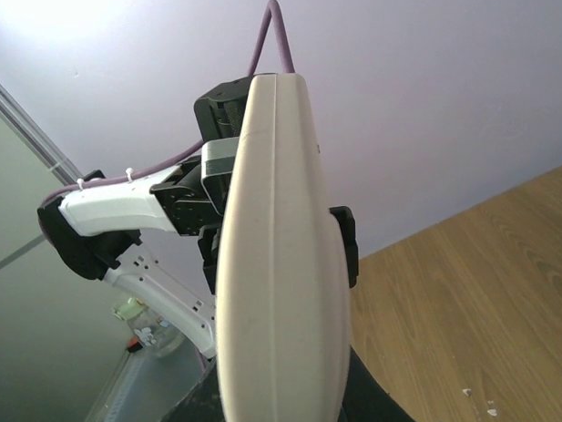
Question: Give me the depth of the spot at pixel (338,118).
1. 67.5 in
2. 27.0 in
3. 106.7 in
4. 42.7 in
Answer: 2

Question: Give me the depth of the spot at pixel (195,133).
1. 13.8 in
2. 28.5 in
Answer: 2

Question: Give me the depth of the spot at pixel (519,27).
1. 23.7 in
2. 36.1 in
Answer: 1

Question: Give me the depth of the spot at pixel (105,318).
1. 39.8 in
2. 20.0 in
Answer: 1

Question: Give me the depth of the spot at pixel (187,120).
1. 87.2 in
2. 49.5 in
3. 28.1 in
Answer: 3

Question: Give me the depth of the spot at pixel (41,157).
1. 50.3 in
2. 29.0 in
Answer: 2

